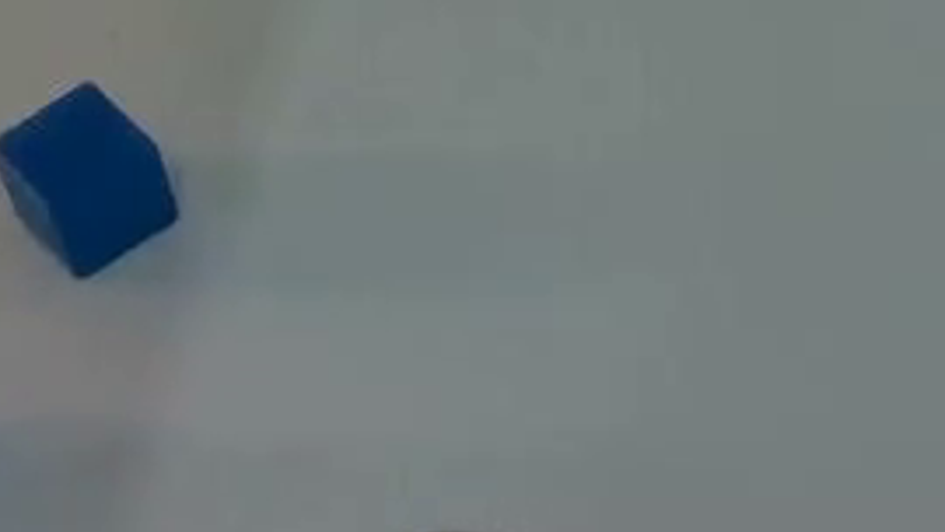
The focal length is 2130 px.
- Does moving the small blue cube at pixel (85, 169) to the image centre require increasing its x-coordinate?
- Yes
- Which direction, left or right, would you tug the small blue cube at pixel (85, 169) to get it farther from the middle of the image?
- Left
